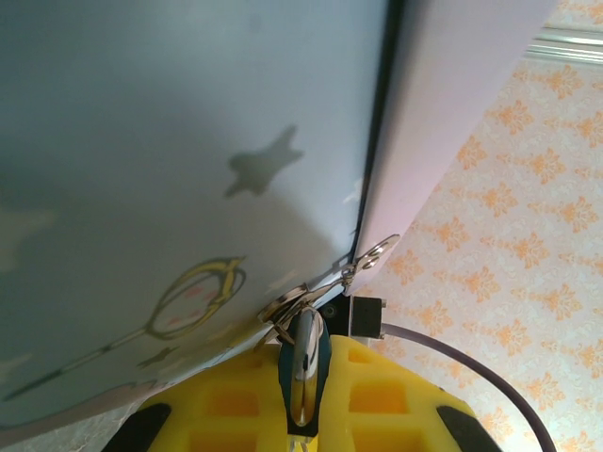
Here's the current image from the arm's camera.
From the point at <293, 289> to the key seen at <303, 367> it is 2.3 cm.
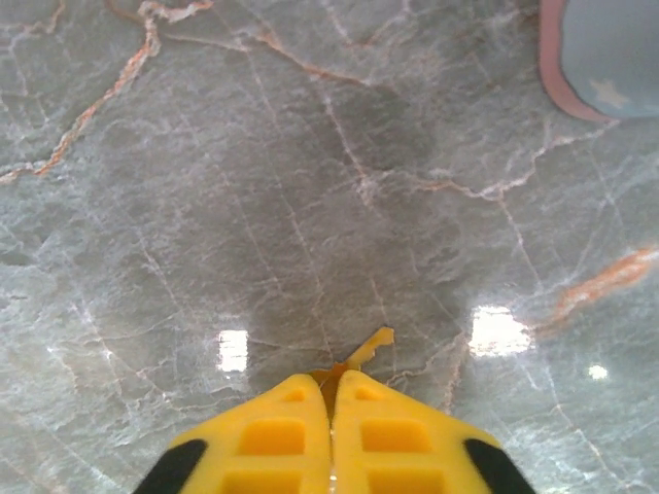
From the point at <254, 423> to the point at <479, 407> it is 5.4 cm.
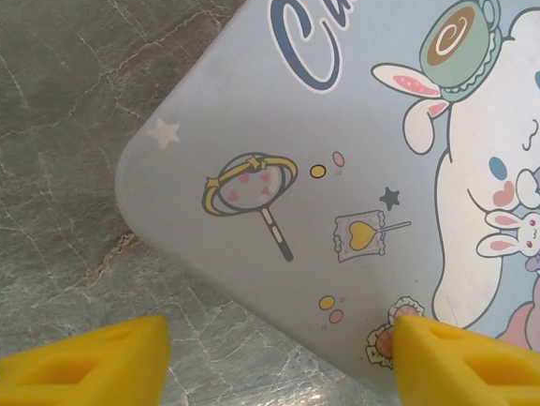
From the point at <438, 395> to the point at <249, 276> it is 4.5 cm.
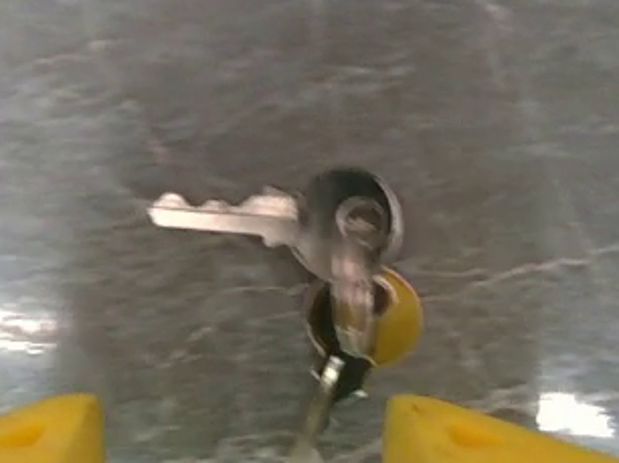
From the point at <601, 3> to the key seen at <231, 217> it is 5.1 cm.
